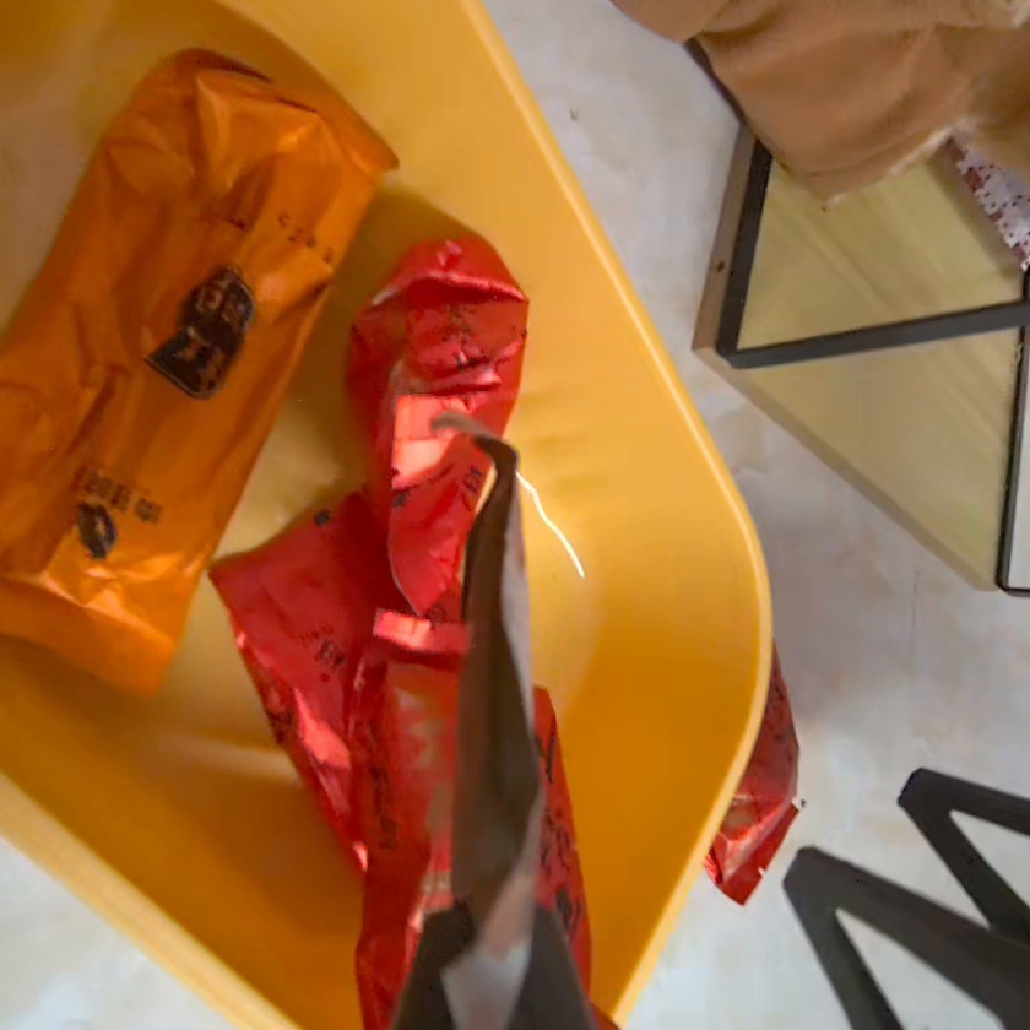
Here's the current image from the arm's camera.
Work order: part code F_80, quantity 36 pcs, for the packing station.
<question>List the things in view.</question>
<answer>In view are a yellow bin, an orange package, several red packages, a tan cloth, a dark-framed object with pale yellowish panels, and some dark gripper-like parts.</answer>
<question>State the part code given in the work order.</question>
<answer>F_80</answer>
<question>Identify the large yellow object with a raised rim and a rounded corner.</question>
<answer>It is a yellow plastic bin or tub.</answer>
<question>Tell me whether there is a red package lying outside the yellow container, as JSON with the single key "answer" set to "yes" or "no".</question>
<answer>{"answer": "yes"}</answer>
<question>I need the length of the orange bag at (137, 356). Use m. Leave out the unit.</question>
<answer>0.124</answer>
